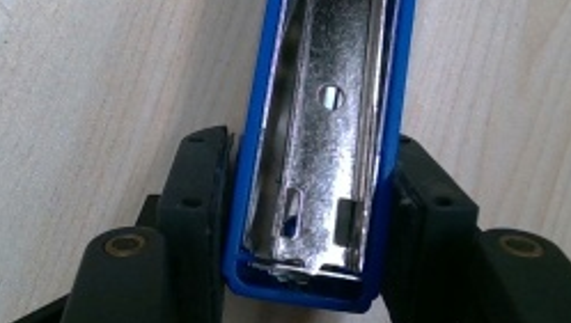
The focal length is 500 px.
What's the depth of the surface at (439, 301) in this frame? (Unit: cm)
About 7.8 cm.
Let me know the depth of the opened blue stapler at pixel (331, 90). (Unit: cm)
Somewhere near 8.7 cm.
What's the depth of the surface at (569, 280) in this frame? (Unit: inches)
About 2.6 in.
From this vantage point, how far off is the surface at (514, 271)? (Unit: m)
Maybe 0.067 m.
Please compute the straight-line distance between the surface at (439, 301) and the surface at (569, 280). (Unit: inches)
I'd say 0.8 in.
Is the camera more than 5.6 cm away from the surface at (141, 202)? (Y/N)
Y
